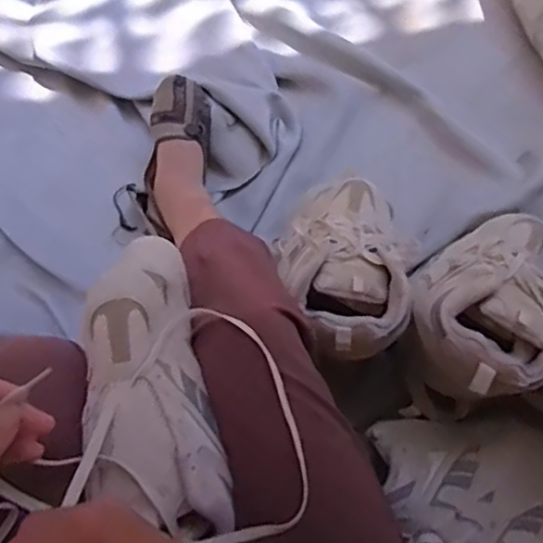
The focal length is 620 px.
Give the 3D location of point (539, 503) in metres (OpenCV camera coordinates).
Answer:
(0.303, 0.261, 0.722)

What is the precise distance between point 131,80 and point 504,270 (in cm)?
65.2

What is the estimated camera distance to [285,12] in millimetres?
998

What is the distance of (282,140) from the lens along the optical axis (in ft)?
3.055

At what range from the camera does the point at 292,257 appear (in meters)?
0.703

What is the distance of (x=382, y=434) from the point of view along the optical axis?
747 millimetres

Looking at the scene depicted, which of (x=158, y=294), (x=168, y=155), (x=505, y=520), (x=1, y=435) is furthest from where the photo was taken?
(x=168, y=155)

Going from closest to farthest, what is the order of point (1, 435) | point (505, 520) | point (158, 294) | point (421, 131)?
point (1, 435), point (158, 294), point (505, 520), point (421, 131)

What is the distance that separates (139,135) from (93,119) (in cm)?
7.9

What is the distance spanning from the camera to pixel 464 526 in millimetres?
694

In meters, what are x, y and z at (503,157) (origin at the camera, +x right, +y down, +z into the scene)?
(0.347, -0.170, 0.920)

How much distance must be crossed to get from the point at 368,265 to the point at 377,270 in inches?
0.41

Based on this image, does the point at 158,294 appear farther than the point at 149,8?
No

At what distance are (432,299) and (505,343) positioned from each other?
0.277 ft

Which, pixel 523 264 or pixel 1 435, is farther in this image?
pixel 523 264

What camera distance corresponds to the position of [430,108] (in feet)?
3.208

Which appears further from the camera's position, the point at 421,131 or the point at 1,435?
the point at 421,131

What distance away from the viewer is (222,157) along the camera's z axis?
916 mm

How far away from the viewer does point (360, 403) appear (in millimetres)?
878

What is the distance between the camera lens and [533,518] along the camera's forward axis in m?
0.711

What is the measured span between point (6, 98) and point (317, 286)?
25.84 inches

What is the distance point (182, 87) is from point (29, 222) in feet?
1.124

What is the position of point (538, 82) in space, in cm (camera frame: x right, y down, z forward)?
(42.8, -30.4, 97.9)
